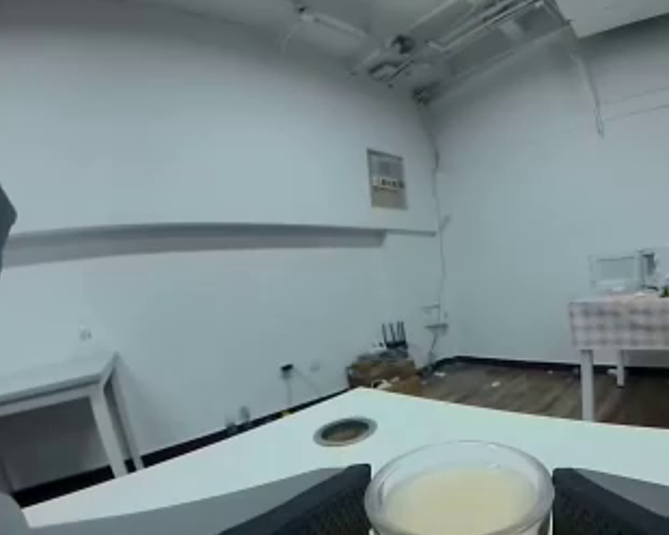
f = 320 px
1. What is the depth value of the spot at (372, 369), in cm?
263.6 cm.
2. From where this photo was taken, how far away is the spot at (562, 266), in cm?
About 232.7 cm.
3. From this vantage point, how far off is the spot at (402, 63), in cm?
That's 288.9 cm.
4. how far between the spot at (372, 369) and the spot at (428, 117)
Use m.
Estimated: 2.813 m.
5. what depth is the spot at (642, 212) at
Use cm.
174.4 cm, roughly.
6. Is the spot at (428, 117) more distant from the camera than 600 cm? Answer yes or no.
No
